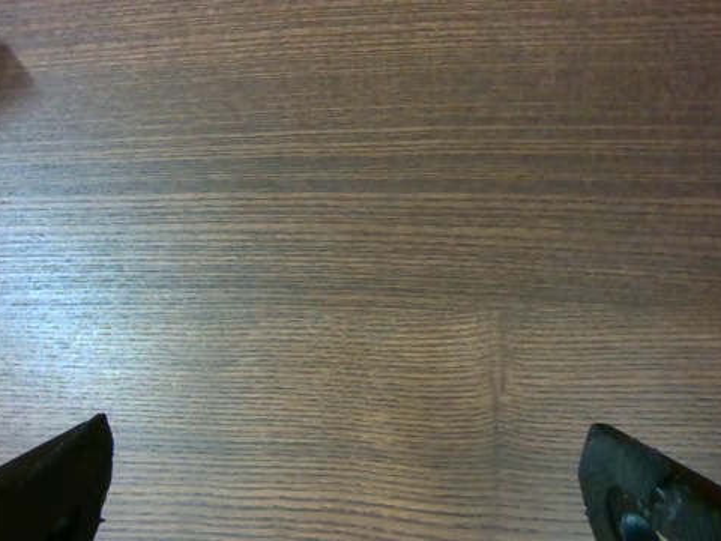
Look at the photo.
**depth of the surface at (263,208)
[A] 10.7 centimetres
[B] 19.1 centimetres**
B

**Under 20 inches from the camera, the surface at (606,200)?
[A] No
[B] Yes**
B

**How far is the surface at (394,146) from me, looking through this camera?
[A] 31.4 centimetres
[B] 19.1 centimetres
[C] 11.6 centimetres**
B

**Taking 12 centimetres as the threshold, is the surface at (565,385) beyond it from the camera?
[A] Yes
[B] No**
A

